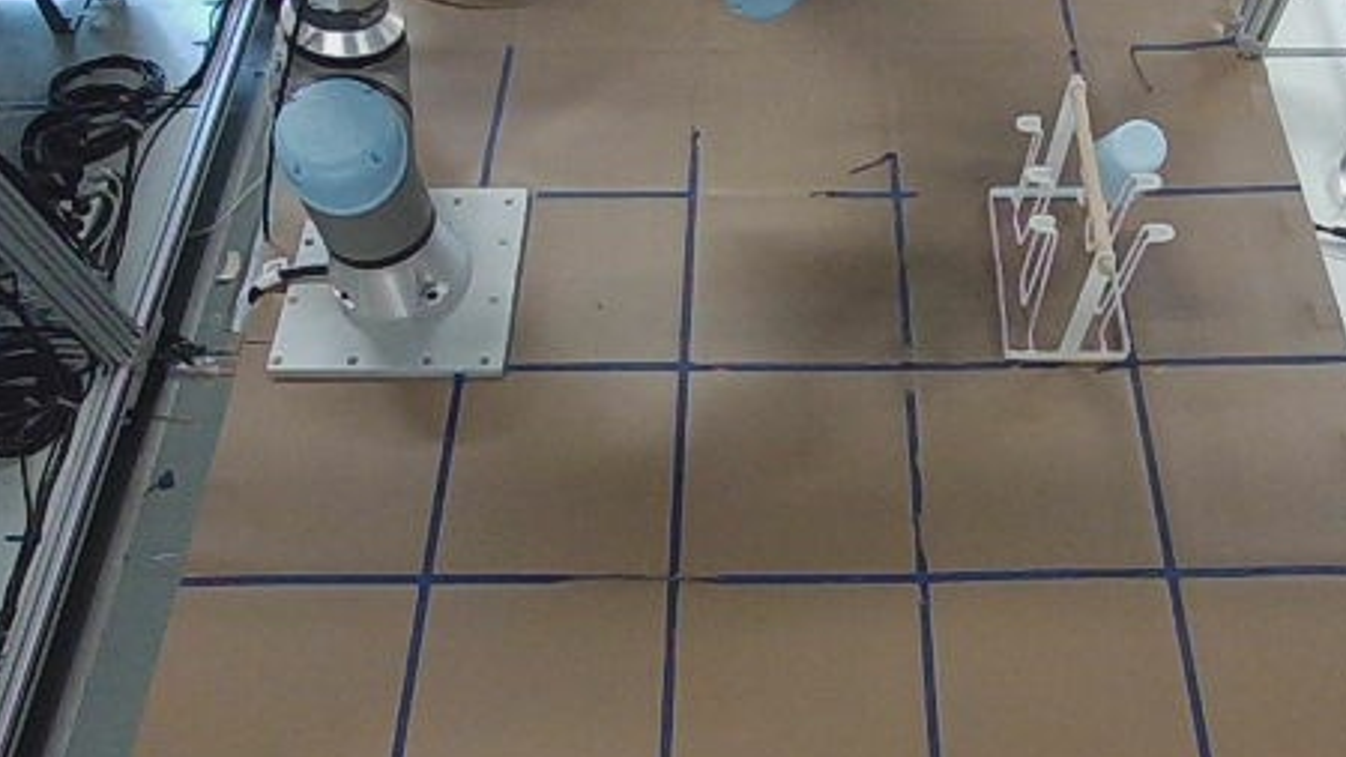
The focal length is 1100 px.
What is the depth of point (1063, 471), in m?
1.116
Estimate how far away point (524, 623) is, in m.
1.043
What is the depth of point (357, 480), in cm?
111.7
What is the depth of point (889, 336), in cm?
119.7
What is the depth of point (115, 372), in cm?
195.5
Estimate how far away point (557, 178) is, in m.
1.310
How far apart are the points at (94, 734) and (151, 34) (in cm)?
149.8
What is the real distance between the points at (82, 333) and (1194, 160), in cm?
182.3
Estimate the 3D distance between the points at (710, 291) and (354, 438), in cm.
40.6
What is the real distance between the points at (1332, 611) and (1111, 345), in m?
0.340
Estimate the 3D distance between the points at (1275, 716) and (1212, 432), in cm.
29.2
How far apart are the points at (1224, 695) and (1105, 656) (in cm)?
10.9
